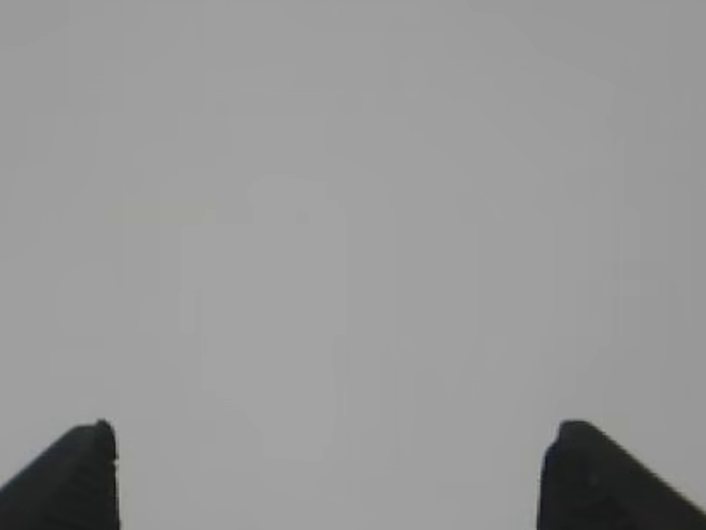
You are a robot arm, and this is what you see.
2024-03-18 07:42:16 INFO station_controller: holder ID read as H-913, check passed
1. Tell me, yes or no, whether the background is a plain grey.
Yes, plain grey.
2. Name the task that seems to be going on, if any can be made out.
No clear task visible
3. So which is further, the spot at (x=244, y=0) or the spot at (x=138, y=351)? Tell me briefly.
The spot at (x=138, y=351) is farther.
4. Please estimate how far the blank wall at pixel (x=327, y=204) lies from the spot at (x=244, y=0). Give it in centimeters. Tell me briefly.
Estimated: 10.8 cm.
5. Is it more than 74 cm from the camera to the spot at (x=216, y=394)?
No
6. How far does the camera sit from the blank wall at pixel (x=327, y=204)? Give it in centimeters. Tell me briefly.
43.5 cm or so.
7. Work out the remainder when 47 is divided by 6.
The remainder is 5.
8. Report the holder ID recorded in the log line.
H-913
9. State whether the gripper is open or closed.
The gripper is open.
